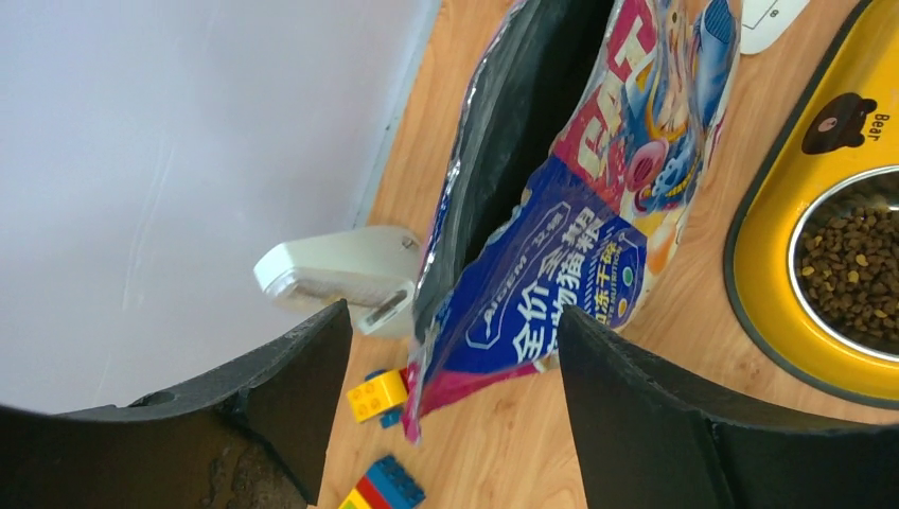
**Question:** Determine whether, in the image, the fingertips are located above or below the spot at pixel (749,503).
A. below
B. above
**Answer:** B

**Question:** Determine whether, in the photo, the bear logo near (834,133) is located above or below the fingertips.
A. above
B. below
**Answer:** A

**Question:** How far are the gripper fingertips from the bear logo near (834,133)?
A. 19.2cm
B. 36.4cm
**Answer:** B

